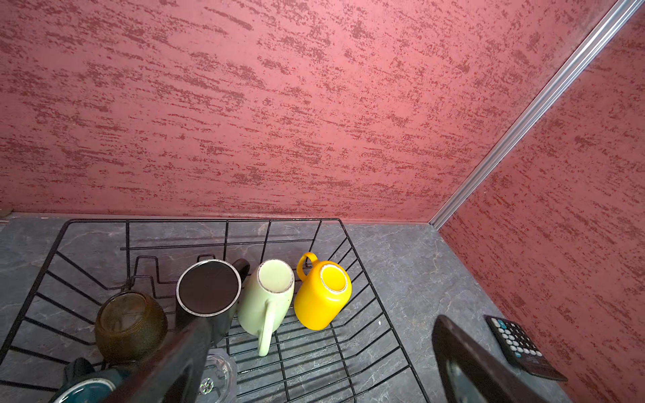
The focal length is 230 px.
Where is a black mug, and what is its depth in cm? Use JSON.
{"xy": [208, 287], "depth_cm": 30.3}
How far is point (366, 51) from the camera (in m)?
0.416
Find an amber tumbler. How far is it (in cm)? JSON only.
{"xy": [131, 325], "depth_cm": 25.8}
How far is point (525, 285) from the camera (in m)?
0.685
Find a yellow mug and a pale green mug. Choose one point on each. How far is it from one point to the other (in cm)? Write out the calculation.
Yellow mug: at (323, 294), depth ≈ 36.5 cm
Pale green mug: at (269, 297), depth ≈ 32.2 cm
Difference in the image plane ≈ 7.8 cm
Depth difference = 36.5 - 32.2 = 4.3 cm
Straight-line distance = sqrt(difference in the image plane^2 + depth difference^2) = sqrt(7.8^2 + 4.3^2) = 8.9 cm
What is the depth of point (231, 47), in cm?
35.2
